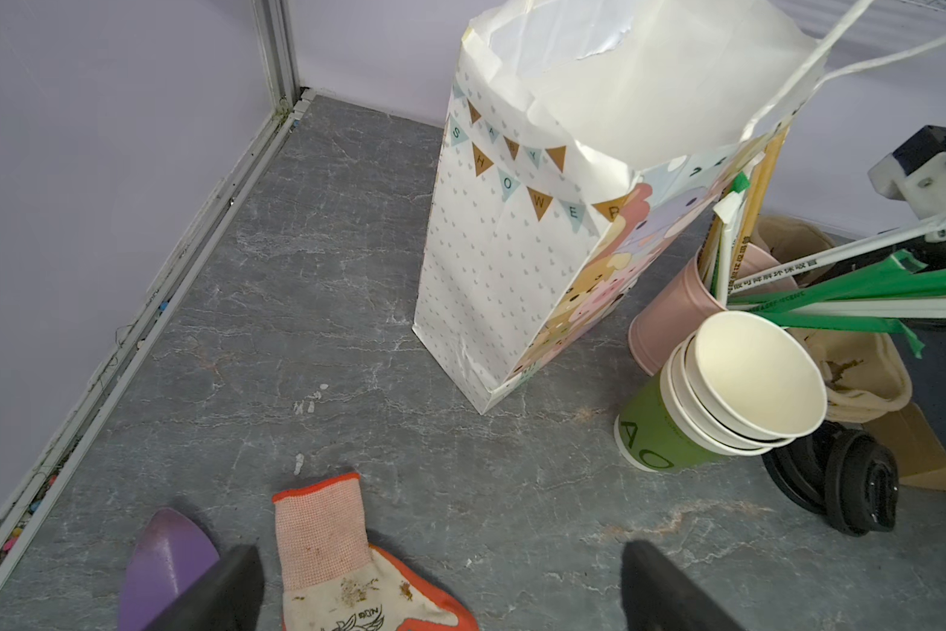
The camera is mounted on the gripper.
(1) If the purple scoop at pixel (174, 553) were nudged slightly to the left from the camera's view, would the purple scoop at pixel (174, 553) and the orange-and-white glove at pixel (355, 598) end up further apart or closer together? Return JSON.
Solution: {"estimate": "further apart"}
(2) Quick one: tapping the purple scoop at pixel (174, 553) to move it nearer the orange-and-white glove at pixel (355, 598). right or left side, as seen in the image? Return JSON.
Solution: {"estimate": "left"}
